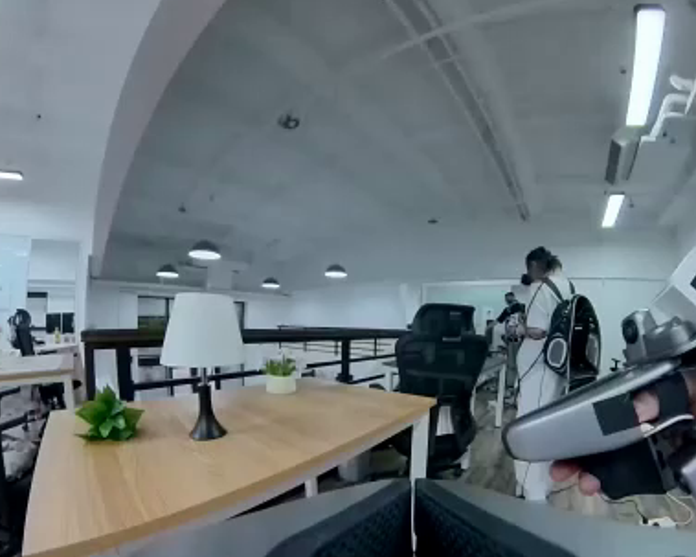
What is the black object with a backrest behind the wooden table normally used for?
Sitting on
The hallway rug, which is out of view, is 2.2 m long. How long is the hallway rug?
The hallway rug is 2.2 m long.
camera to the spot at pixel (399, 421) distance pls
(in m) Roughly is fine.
0.8m
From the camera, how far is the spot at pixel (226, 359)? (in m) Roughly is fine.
0.7m
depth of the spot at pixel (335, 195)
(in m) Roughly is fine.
5.7m
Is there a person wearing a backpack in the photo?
Yes, a person on the right side is wearing a backpack.
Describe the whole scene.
This is an indoor office-like space with white walls, a high ceiling and several hanging lights. A wooden table in front holds some decor, with a dark railing and a black chair behind it. People are standing on the right, and part of a grey device held by a hand shows at the right edge.
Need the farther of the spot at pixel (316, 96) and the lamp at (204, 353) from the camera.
The spot at pixel (316, 96)
